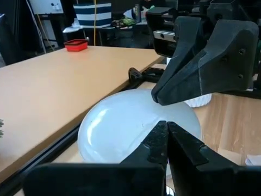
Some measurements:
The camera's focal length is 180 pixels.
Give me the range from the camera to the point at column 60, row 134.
About 43.0 centimeters.
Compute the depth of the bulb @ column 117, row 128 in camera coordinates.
13.6 centimeters from the camera.
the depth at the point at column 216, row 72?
It's 12.8 centimeters away.
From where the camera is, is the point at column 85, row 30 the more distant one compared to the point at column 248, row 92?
yep
